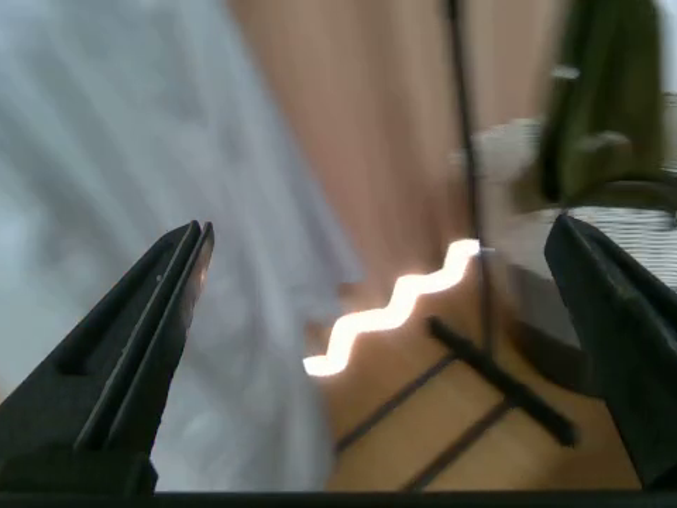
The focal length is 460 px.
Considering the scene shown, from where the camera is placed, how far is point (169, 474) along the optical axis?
36.4 cm

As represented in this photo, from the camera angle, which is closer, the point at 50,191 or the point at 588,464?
the point at 50,191

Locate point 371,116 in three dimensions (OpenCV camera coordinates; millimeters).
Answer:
(61, -255, 852)

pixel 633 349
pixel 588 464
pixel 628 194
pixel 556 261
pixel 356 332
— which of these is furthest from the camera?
pixel 356 332

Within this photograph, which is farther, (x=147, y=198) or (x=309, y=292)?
(x=309, y=292)

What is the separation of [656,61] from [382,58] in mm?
444

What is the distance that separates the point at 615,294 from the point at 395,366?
923 millimetres

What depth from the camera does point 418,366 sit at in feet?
3.30

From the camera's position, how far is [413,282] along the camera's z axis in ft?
3.68

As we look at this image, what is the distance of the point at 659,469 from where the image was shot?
0.10m

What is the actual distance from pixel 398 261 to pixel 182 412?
2.437 ft

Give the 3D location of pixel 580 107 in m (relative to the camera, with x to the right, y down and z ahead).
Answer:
(0.277, -0.168, 0.523)

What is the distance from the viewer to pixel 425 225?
1.04 m

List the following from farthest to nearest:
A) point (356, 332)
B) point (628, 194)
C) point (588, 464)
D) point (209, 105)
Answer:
point (356, 332)
point (588, 464)
point (628, 194)
point (209, 105)

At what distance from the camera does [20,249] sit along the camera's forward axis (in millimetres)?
239

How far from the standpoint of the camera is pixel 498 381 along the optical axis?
0.91m

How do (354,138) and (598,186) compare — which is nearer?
(598,186)

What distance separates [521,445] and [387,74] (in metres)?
0.72

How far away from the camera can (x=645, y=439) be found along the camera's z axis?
111 mm

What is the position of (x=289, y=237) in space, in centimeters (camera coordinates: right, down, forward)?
(-6.5, -2.2, 61.7)

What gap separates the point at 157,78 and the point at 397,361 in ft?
2.63

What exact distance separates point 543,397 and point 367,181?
543 millimetres

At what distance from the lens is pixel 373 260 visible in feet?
3.32
